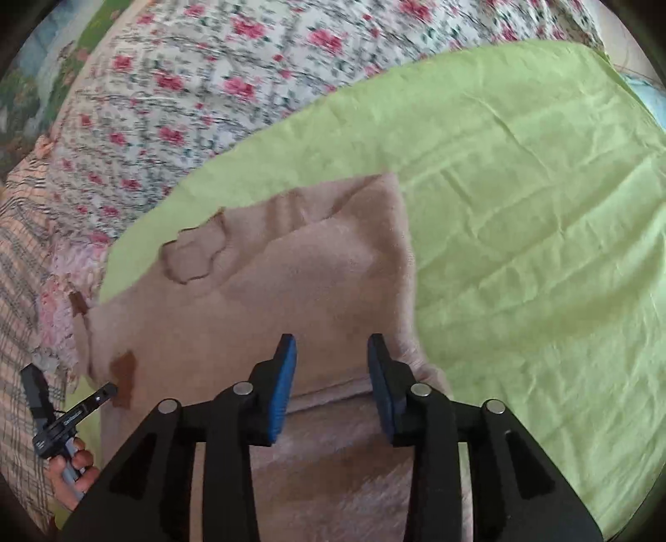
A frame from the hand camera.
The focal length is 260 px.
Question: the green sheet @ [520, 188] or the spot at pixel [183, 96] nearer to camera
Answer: the green sheet @ [520, 188]

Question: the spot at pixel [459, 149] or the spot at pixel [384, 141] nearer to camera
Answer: the spot at pixel [459, 149]

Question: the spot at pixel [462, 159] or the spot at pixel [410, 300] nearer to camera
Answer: the spot at pixel [410, 300]

